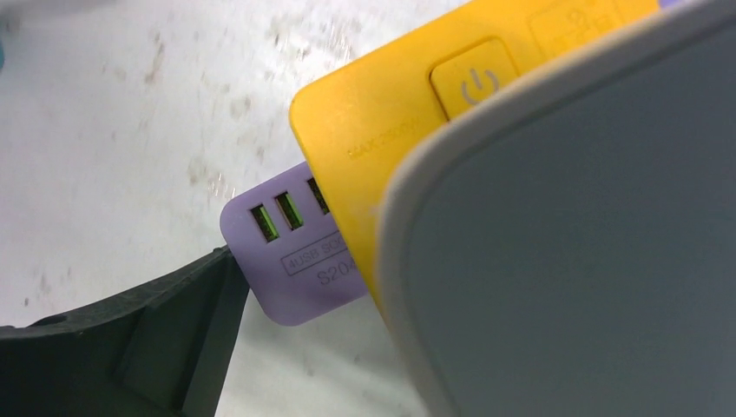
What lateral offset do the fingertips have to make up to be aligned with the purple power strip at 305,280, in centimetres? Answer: 1.7 centimetres left.
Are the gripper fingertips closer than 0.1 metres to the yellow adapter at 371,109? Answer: Yes.
